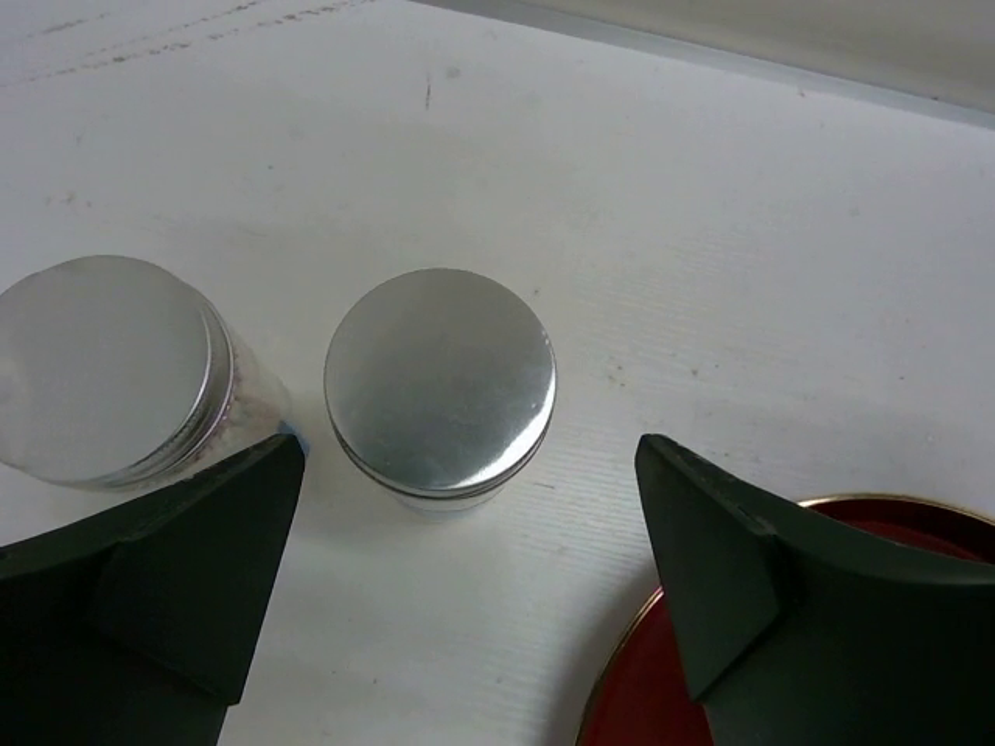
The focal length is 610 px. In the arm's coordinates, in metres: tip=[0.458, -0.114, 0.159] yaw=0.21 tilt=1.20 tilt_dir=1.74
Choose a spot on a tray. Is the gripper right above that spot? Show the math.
Tray: at (624, 700)
Where the gripper would land: (466, 449)
Gap right in the image ~ 0.080 m
Gap up in the image ~ -0.081 m
Image right, in the arm's axes = (cos(yaw), sin(yaw)) = (cos(0.21), sin(0.21)) = (0.978, 0.208)
Image up, in the arm's axes = (-sin(yaw), cos(yaw)) = (-0.208, 0.978)
Move = gap right * image right + gap up * image up = 0.080 * (0.978, 0.208) + (-0.081) * (-0.208, 0.978) = (0.095, -0.063) m
New position = tip + move = (0.458, -0.114) + (0.095, -0.063) = (0.553, -0.177) m
Length of the move = sqrt(0.095**2 + (-0.063)**2) = 0.114 m
Lined up (within 0.02 m)? 0.114 >= 0.02, so no
